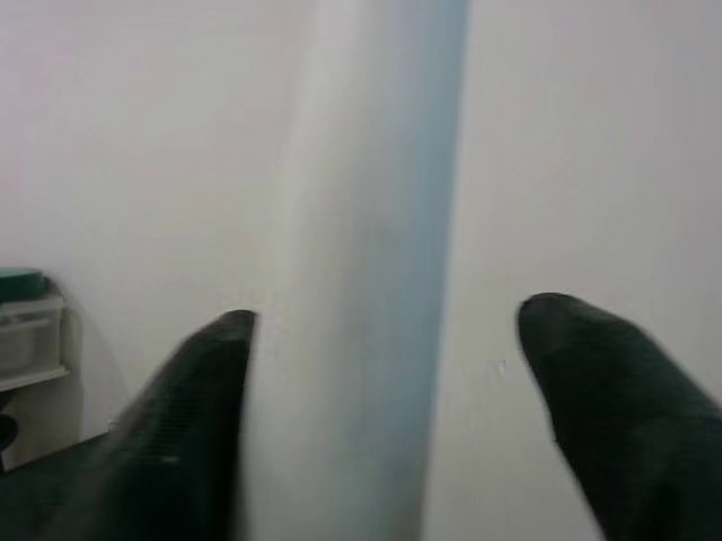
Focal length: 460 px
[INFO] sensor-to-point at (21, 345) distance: 88.0 cm.
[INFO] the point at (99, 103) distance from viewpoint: 81.6 cm.
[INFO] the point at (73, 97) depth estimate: 83.0 cm.
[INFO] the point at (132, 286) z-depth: 81.9 cm.
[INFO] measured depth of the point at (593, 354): 7.5 cm.
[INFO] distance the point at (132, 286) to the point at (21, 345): 28.3 cm.
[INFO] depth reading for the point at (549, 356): 8.4 cm.
